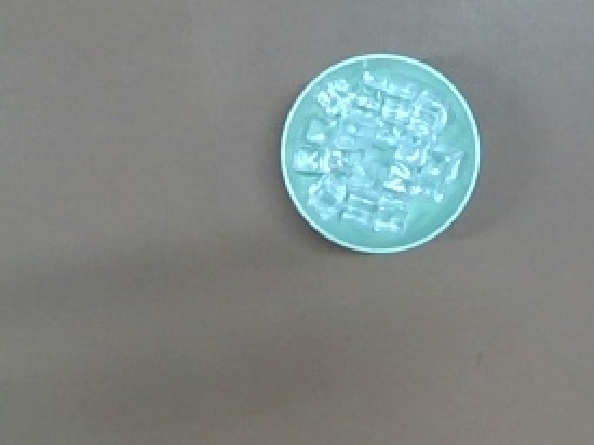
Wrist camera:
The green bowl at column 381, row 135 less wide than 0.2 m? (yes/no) yes
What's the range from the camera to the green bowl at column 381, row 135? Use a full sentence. The green bowl at column 381, row 135 sits 23.0 in from the camera.
